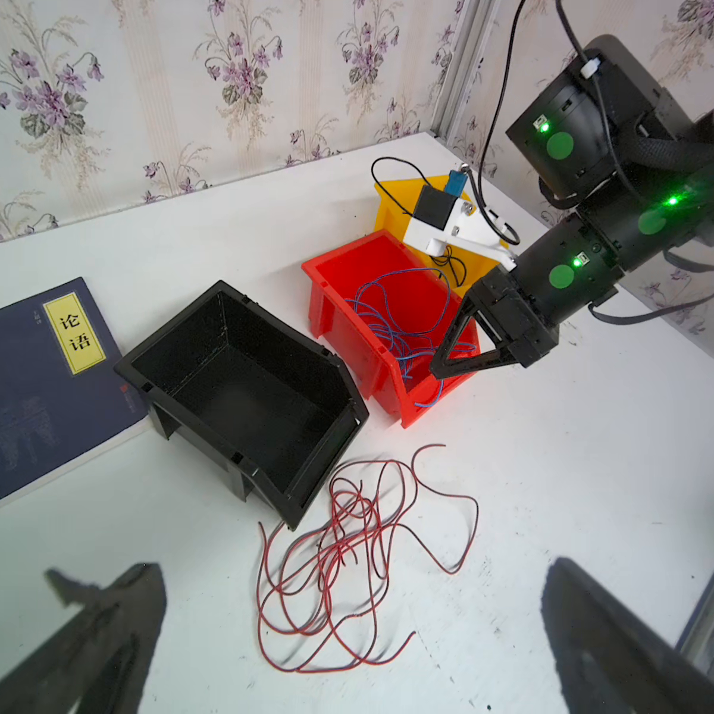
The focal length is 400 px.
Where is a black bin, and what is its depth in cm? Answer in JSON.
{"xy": [252, 390], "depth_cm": 40.3}
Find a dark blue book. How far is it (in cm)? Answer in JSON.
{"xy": [46, 405], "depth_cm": 35.4}
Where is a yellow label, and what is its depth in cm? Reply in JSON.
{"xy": [81, 348], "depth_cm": 38.8}
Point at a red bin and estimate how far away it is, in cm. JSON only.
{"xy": [368, 259], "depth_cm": 46.5}
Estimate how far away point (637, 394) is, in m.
0.496
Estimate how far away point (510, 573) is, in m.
0.352
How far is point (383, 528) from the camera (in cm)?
35.1
